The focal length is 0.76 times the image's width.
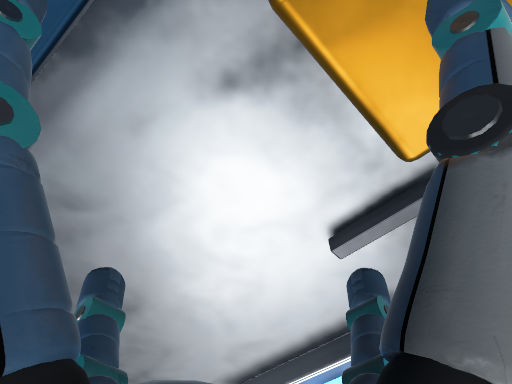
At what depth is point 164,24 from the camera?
18.4 cm

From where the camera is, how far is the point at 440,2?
0.087m

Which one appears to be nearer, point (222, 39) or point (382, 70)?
point (382, 70)

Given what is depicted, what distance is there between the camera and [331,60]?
0.431 feet

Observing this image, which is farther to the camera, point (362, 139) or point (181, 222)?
point (181, 222)

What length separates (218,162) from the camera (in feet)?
0.768

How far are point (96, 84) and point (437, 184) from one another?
7.41 inches

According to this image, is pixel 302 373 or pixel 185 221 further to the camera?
pixel 302 373

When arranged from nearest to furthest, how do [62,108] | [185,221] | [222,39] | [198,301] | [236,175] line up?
[222,39] < [62,108] < [236,175] < [185,221] < [198,301]

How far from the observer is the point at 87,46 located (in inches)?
7.48

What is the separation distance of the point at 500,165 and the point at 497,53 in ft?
0.084

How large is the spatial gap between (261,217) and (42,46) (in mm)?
166

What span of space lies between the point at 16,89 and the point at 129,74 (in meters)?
0.143

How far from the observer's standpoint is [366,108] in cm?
14.3

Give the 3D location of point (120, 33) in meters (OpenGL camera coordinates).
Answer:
(-0.064, 0.075, -0.187)

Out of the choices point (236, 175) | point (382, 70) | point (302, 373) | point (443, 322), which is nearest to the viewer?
point (443, 322)

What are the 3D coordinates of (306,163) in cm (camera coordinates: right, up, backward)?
(3.0, 1.7, -23.6)

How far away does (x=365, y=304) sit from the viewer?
0.141m

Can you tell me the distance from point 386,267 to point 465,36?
247mm

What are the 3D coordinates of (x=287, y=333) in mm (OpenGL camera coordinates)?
(28, -127, -352)

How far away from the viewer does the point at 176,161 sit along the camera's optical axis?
0.233 metres

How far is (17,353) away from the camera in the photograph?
0.140 ft

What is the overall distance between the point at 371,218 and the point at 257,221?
0.246 feet
